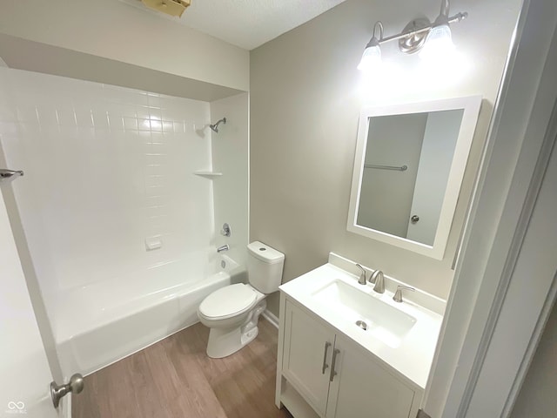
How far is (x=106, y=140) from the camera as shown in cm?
194

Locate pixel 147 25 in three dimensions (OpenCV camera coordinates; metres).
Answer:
(-0.81, -1.13, 1.38)

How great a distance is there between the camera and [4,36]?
1089mm

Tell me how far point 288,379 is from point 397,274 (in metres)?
0.87

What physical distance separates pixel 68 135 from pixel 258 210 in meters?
1.62

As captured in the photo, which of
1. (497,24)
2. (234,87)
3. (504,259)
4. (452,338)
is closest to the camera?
(504,259)

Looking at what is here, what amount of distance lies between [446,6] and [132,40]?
161cm

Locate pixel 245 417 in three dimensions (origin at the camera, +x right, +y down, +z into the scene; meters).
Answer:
(-0.20, 1.27, 1.37)

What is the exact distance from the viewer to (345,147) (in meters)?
1.33

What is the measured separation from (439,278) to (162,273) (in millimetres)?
2452

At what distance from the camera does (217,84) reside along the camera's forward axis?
1.73 meters

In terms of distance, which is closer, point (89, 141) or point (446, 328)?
point (446, 328)

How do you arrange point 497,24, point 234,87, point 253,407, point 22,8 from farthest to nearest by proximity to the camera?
1. point 234,87
2. point 253,407
3. point 22,8
4. point 497,24

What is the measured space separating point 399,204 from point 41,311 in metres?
2.17

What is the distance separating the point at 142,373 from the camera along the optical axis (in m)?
1.61

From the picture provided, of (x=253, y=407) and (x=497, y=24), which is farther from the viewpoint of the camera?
(x=253, y=407)

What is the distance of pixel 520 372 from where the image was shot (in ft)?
1.08

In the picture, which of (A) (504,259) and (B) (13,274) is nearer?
(A) (504,259)

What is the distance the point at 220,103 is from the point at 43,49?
1.25 metres

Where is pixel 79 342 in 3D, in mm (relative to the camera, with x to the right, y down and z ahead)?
(-1377, 925, 1550)

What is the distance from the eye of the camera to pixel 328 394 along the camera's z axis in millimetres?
1089

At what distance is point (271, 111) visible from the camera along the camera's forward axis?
1.73 meters

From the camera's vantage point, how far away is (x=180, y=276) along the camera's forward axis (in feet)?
8.25
